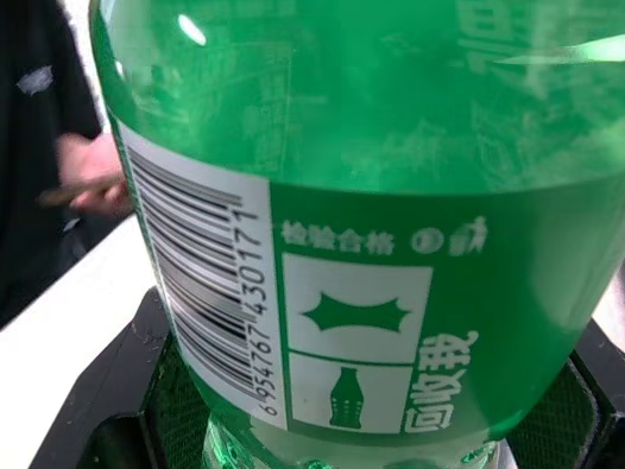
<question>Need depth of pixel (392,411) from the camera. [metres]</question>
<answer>0.057 m.</answer>
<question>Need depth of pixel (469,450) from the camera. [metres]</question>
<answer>0.068 m.</answer>
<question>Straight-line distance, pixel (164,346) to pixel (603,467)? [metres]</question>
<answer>0.062 m.</answer>
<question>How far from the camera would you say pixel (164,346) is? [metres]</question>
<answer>0.067 m.</answer>
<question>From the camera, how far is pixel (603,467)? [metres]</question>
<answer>0.061 m.</answer>
